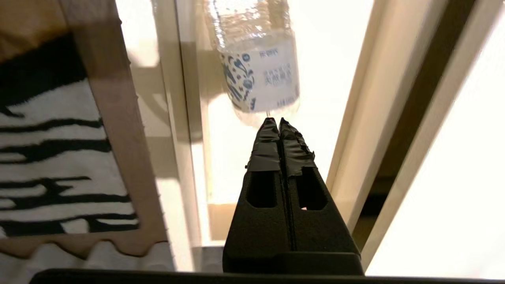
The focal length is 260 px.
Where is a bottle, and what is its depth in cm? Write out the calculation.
Location: (265, 89)
Endpoints: (222, 65), (295, 46)
Apparent size = sqrt((295 - 222)**2 + (65 - 46)**2) = 75 px
True size ~ 6.2 cm
Distance from the camera = focal length * true size / apparent size = 260 * 6.2 / 75 = 21.5 cm
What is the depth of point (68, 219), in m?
0.739
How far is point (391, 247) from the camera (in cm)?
26.4
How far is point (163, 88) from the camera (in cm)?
17.1
